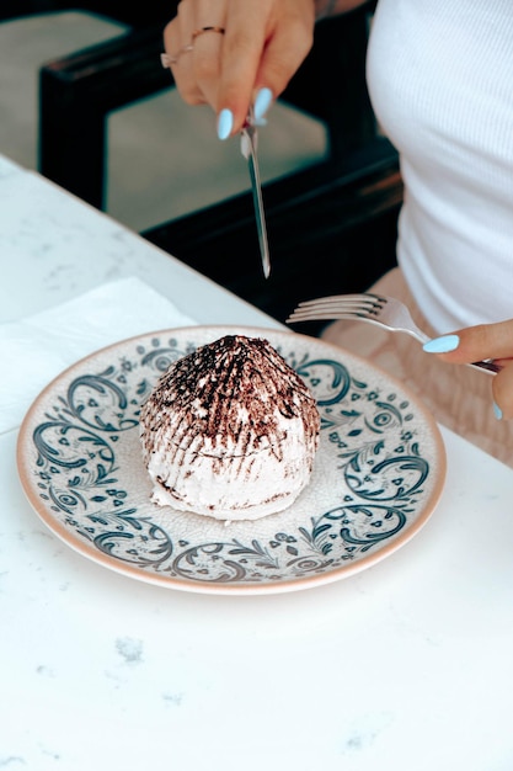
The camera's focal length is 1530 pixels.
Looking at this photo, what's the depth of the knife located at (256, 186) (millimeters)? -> Close to 905 millimeters.
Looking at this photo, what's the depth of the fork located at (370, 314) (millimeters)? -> Close to 810 millimeters.
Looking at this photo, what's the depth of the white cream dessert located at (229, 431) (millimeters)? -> Close to 754 millimeters.
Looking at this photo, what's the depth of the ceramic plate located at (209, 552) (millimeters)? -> Close to 739 millimeters.
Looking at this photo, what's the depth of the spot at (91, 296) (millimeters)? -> Close to 940 millimeters.
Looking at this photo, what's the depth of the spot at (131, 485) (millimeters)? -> Close to 785 millimeters.
